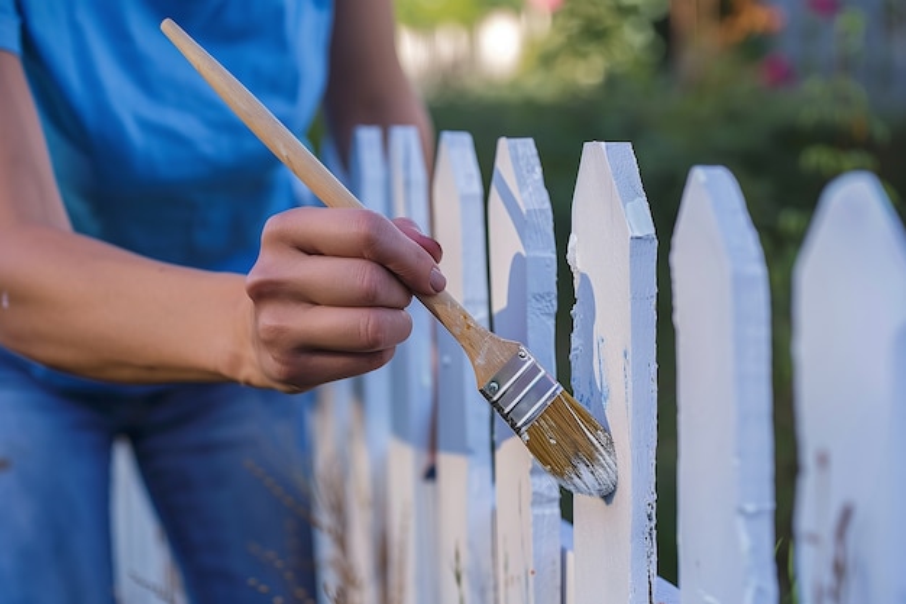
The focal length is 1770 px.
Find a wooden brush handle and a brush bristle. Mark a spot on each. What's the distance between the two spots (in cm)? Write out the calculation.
Wooden brush handle: at (314, 175), depth: about 78.2 cm
Brush bristle: at (573, 448), depth: about 78.6 cm
Gap across the image: about 16.7 cm
Depth gap = 78.6 - 78.2 = 0.4 cm
Total distance = sqrt(gap across the image^2 + depth gap^2) = sqrt(16.7^2 + 0.4^2) = 16.7 cm
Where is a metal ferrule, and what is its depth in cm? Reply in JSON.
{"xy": [521, 391], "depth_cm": 77.0}
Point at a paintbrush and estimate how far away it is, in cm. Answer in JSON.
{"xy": [482, 349], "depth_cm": 77.5}
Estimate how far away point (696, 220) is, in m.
0.815
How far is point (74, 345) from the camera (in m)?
0.859
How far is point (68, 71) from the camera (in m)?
0.978
